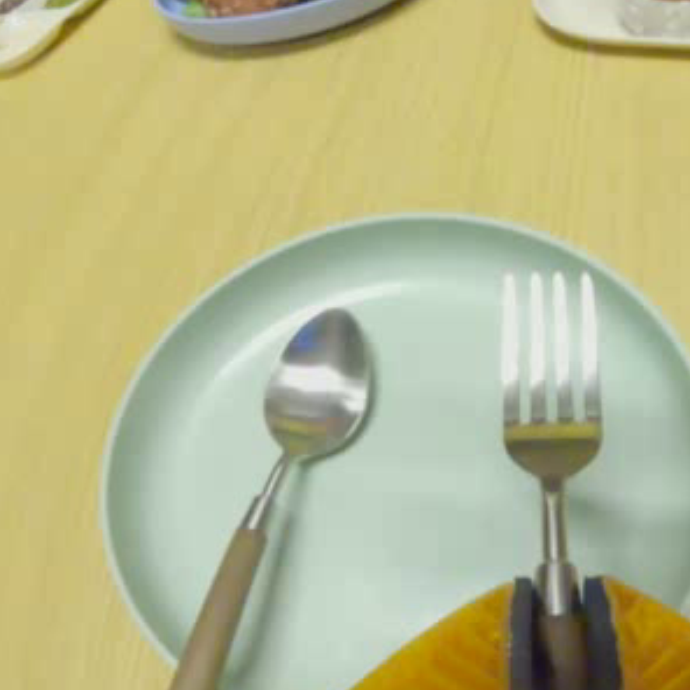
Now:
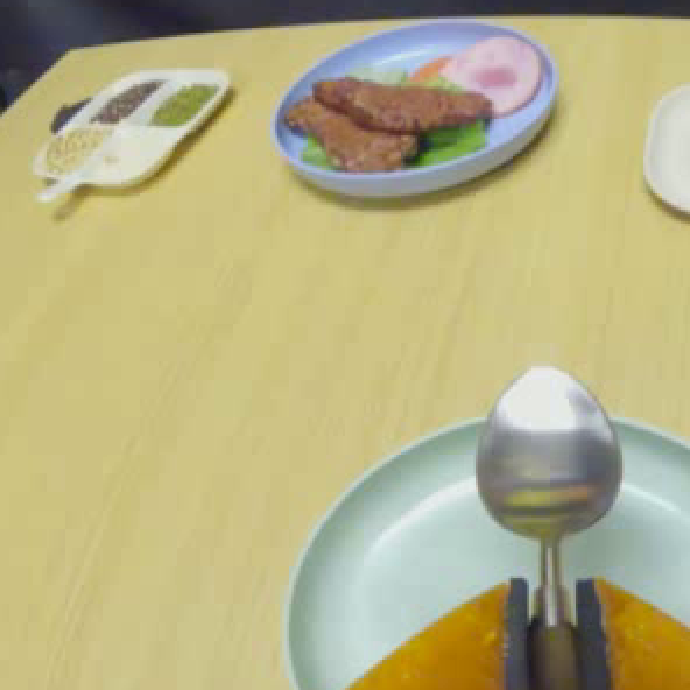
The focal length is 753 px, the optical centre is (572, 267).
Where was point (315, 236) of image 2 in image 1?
[191, 88]
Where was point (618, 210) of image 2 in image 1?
[506, 41]
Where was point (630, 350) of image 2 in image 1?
[512, 171]
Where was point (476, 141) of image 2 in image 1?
out of view
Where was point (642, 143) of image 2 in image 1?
out of view
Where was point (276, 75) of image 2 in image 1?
out of view
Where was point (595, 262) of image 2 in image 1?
[476, 92]
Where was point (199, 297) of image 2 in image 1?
[70, 158]
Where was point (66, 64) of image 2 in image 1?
out of view
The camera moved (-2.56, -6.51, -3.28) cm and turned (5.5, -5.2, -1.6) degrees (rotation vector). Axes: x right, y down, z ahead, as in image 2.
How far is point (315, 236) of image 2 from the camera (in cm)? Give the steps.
Match in image 1: (191, 88)
Lens distortion: too large to triangulate
Estimated depth ≈ 45.7 cm
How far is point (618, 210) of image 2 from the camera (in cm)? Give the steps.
Match in image 1: (506, 41)
Lens distortion: too large to triangulate
Estimated depth ≈ 45.6 cm
